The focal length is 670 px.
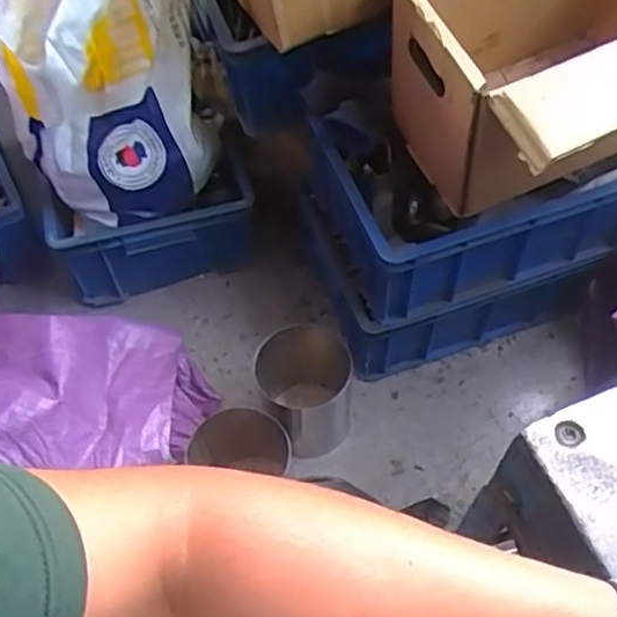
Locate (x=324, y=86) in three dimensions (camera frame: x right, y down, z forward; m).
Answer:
(0.024, -0.276, 0.893)

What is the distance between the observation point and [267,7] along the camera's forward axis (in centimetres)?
82.9

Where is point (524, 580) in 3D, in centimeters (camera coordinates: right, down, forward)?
(11.6, 14.6, 34.0)

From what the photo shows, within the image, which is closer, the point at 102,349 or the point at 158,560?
the point at 158,560

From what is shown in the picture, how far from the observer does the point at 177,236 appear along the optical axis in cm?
101.0

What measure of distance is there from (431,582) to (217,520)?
0.371 ft

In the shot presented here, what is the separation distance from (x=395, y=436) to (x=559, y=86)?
19.85 inches

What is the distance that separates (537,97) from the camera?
62.0 centimetres

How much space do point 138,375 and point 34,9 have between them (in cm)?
44.8

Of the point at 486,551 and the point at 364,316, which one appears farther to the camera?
the point at 364,316

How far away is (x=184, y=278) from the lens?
3.625ft

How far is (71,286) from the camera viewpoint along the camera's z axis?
3.596 feet

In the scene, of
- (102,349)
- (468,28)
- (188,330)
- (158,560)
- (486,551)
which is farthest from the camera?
(188,330)

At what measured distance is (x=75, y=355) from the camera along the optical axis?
2.840ft

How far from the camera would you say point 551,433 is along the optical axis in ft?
1.571

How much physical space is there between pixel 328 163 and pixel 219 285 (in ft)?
1.022

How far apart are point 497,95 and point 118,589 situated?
53.4 centimetres

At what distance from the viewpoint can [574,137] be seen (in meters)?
0.596

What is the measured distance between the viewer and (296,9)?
0.826 m

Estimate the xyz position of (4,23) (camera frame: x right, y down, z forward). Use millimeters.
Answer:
(-337, -313, 825)

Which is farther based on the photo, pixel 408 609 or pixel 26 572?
pixel 408 609

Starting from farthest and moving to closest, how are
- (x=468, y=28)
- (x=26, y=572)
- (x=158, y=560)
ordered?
(x=468, y=28), (x=158, y=560), (x=26, y=572)

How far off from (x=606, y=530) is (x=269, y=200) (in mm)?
763
